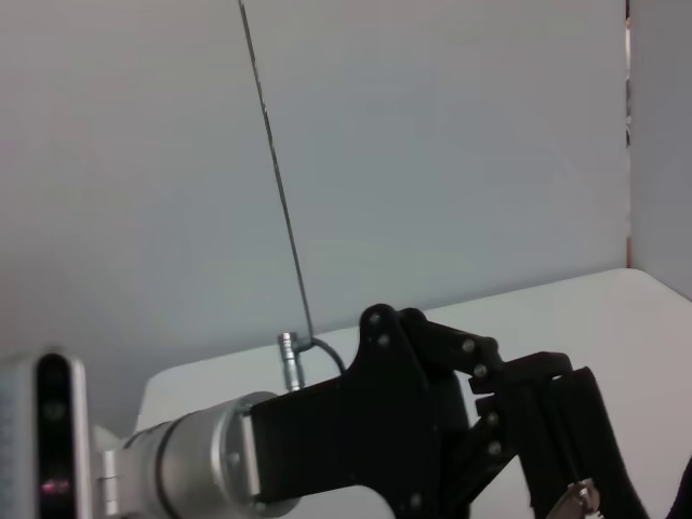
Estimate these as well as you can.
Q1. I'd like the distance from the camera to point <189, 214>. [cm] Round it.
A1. 70 centimeters.

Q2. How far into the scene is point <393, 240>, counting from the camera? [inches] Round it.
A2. 29 inches.

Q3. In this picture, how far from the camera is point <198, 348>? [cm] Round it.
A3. 76 centimeters.

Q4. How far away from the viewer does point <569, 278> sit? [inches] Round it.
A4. 31 inches.

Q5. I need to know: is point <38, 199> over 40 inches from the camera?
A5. No.

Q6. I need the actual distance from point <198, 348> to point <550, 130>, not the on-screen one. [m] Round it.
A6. 0.47 meters.

